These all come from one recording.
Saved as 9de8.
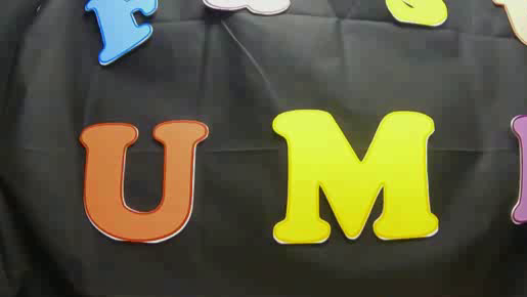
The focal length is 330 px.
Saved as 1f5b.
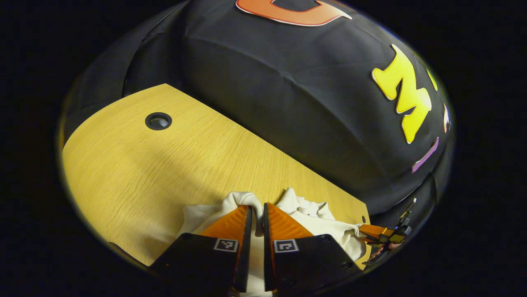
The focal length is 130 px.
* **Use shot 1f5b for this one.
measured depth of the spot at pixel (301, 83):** 28.6 cm
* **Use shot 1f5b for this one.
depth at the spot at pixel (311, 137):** 36.2 cm
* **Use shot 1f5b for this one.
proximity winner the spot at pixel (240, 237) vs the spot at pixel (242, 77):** The spot at pixel (240, 237)
